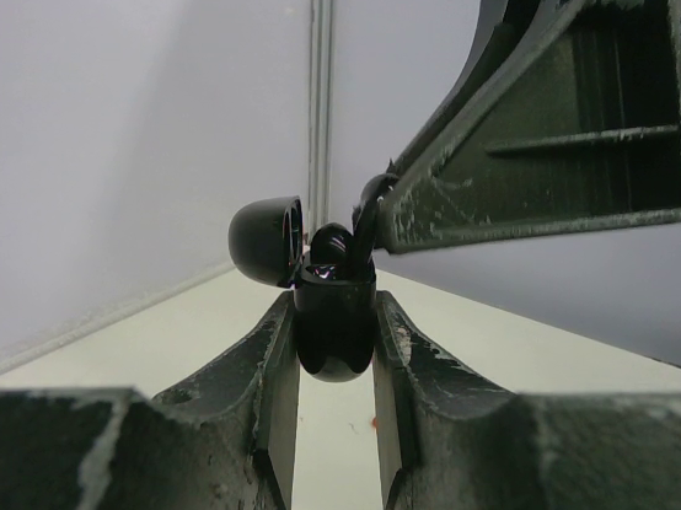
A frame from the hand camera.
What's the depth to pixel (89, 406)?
It's roughly 0.03 metres from the lens.
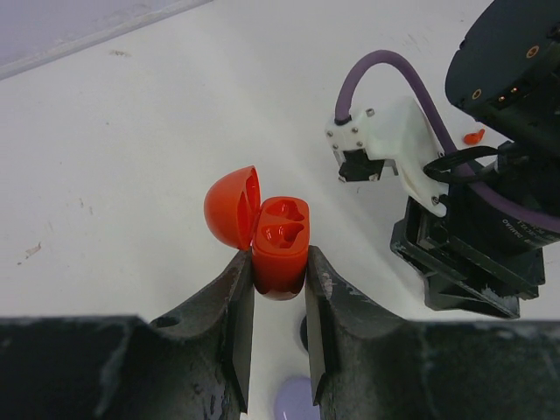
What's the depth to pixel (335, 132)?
It's roughly 0.20 metres from the lens.
